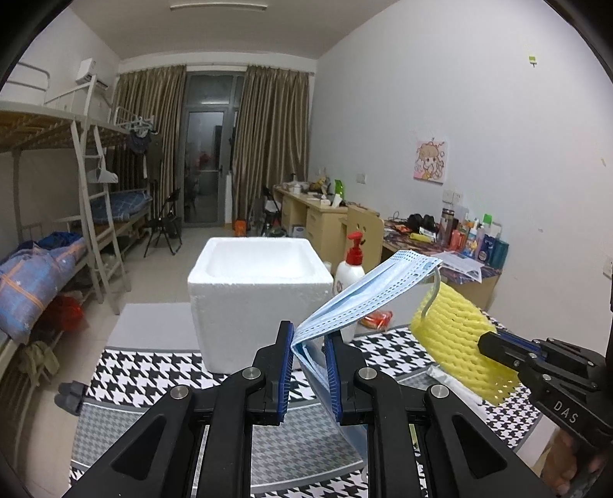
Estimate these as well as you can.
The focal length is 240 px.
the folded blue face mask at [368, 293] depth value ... 12cm
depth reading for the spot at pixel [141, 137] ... 203cm
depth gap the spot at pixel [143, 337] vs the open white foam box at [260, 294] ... 7cm
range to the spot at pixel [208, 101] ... 307cm
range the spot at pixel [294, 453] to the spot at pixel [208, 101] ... 421cm
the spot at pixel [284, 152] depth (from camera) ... 360cm
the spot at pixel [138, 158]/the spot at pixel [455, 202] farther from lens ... the spot at pixel [138, 158]
